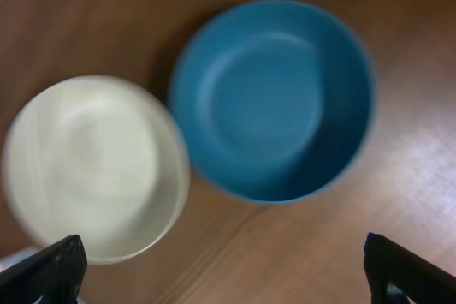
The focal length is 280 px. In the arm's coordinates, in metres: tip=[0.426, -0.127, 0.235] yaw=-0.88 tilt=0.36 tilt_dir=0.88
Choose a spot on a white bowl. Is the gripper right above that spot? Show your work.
White bowl: at (96, 174)
Where the gripper would land: (233, 162)
Gap right in the image ≈ -0.172 m
Gap up in the image ≈ -0.018 m
Image right, in the arm's axes = (cos(yaw), sin(yaw)) = (cos(-0.88), sin(-0.88)) = (0.637, -0.771)
Image up, in the arm's axes = (-sin(yaw), cos(yaw)) = (0.771, 0.637)
Move = gap right × image right + gap up × image up = -0.172 × (0.637, -0.771) + (-0.018) × (0.771, 0.637) = (-0.123, 0.121) m
Target = tip + move = (0.426, -0.127) + (-0.123, 0.121) = (0.303, -0.006) m
Distance to move = √((-0.123)² + 0.121²) = 0.173 m
Lined up (within 0.02 m)? 0.173 ≥ 0.02, so no
